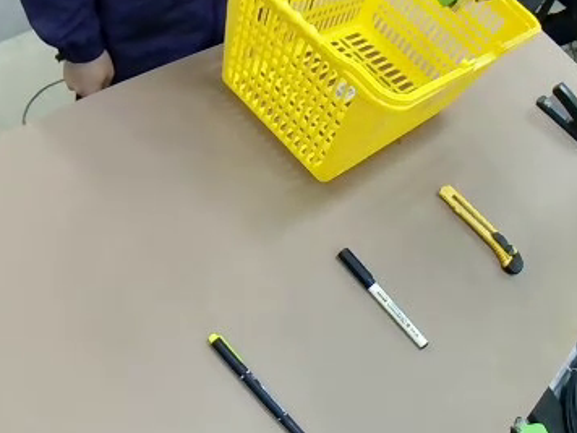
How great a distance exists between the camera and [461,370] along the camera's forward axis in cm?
60.4

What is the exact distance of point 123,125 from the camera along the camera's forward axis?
2.078 ft

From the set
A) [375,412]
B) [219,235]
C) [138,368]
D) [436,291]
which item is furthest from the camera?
[436,291]

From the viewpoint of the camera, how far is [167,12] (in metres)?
0.764

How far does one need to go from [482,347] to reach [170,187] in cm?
38.9

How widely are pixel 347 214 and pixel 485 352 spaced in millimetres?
224

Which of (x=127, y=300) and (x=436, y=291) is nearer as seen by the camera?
(x=127, y=300)

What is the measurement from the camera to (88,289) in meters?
0.525

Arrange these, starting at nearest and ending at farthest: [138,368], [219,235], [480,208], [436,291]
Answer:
[138,368]
[219,235]
[436,291]
[480,208]

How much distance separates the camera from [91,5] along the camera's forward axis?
2.392 feet

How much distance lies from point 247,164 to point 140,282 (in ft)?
0.627

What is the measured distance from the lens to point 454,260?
684mm

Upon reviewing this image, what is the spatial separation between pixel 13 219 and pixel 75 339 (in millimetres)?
139

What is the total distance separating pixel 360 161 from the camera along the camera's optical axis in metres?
0.690

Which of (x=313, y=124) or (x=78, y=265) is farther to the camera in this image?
(x=313, y=124)

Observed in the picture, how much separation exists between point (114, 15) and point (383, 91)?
449 mm

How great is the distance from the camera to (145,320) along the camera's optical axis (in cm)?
52.7

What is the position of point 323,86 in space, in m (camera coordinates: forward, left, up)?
(0.562, -0.033, 0.127)

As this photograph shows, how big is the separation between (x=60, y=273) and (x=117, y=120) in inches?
7.66

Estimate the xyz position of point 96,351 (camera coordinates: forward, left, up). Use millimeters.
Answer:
(497, 173, -118)

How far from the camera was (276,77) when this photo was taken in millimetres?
613

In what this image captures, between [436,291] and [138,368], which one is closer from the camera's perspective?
[138,368]

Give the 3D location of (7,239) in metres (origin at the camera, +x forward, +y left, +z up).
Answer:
(0.524, 0.272, -0.018)
